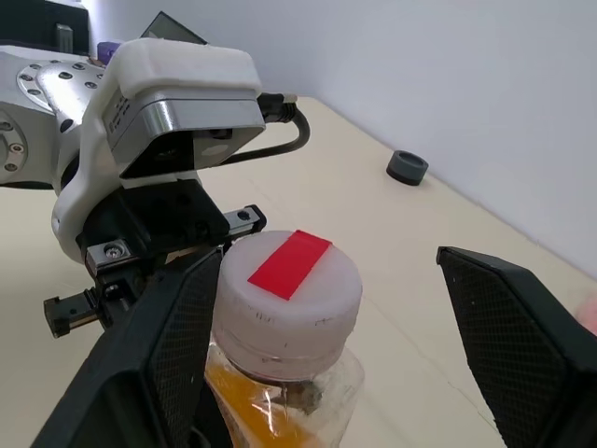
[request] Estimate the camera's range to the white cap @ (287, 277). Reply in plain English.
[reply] The depth at the white cap @ (287, 277) is 9.7 cm.
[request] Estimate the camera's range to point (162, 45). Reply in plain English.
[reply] The depth at point (162, 45) is 9.8 cm.
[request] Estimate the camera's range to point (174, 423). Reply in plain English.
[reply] The depth at point (174, 423) is 6.6 cm.
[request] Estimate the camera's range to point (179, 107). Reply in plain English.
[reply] The depth at point (179, 107) is 9.9 cm.
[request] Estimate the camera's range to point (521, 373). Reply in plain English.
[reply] The depth at point (521, 373) is 6.8 cm.
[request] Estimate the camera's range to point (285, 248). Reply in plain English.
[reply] The depth at point (285, 248) is 10.6 cm.
